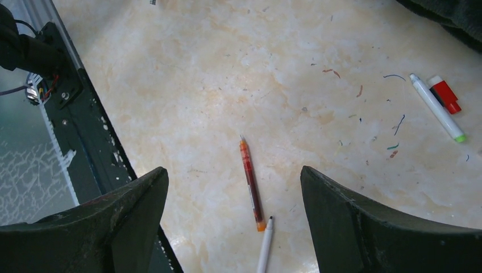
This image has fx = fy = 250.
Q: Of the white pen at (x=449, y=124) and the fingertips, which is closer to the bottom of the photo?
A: the fingertips
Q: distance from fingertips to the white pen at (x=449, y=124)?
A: about 235 millimeters
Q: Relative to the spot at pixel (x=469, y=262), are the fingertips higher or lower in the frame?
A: higher
